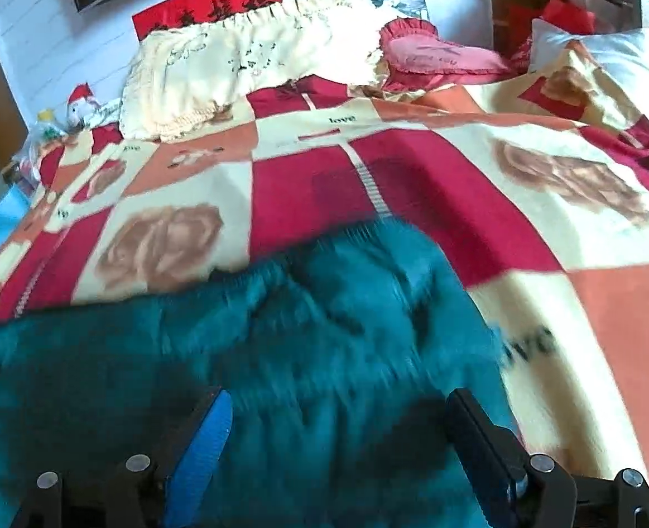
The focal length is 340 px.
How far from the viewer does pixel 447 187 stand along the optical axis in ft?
1.070

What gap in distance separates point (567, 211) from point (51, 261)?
705 millimetres

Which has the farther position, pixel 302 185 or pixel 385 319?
pixel 302 185

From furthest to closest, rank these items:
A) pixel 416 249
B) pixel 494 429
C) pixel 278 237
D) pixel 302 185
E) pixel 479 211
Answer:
pixel 302 185, pixel 278 237, pixel 479 211, pixel 416 249, pixel 494 429

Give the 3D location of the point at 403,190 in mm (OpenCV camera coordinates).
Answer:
(82, -79, 351)

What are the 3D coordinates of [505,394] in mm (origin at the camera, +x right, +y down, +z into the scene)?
(75, 52, 121)

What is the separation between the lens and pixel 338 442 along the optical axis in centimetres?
11.2

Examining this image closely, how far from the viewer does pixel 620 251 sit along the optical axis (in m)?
0.241

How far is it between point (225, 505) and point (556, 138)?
558mm

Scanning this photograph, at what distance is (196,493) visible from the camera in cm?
7.1

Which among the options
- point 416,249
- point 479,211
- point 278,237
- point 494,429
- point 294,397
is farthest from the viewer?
point 278,237

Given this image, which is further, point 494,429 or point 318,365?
point 318,365

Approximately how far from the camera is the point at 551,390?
0.557 feet

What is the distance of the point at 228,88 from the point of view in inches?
31.63

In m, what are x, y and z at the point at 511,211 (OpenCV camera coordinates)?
(0.177, -0.054, 0.293)

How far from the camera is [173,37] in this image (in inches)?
31.20

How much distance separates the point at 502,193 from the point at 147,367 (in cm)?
34.2

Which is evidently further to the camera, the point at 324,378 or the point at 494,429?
the point at 324,378

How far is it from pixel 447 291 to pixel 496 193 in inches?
8.99

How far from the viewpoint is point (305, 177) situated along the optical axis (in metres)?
0.414

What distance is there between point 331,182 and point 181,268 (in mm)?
192

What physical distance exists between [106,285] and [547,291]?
442mm

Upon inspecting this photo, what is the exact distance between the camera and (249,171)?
18.06 inches
